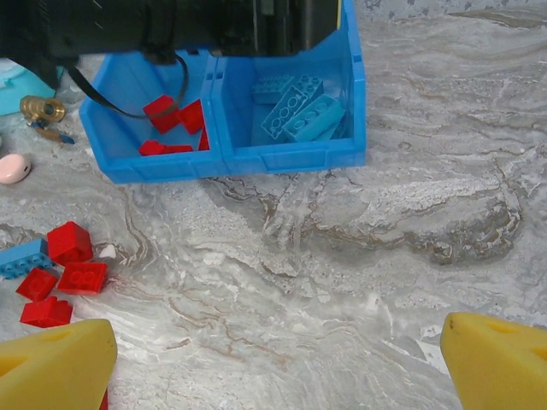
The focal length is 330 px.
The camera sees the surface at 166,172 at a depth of 15.5 inches.
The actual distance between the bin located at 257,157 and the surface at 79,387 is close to 11.8 inches.
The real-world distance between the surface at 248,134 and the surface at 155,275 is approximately 8.1 inches.
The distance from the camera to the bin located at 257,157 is 14.2 inches.
